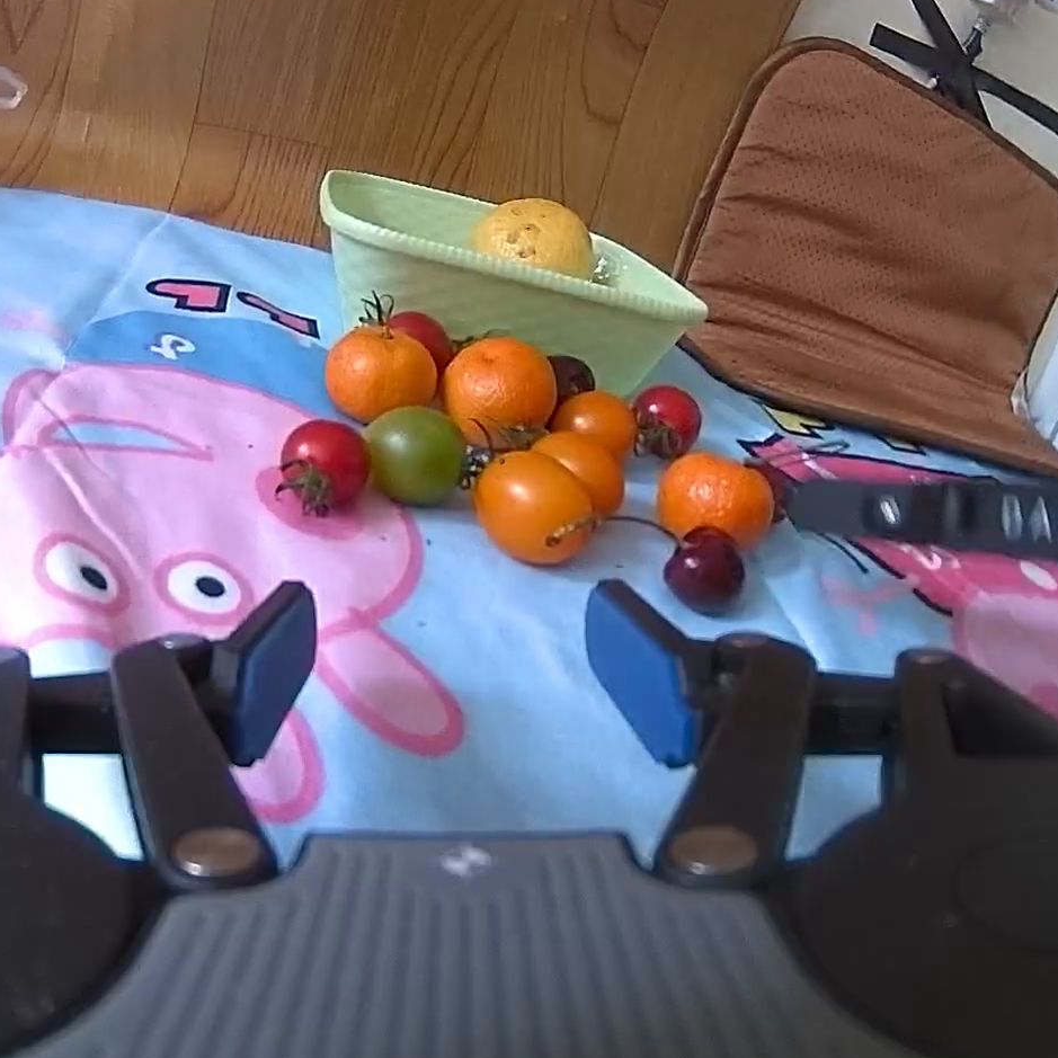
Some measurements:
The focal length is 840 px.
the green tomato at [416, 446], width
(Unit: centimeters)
2.8 centimeters
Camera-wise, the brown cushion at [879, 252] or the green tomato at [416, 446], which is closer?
the green tomato
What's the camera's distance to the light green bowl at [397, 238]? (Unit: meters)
0.309 meters
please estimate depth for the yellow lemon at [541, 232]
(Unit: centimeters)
42.7 centimeters
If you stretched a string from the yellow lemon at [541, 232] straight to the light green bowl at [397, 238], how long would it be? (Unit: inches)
5.4 inches
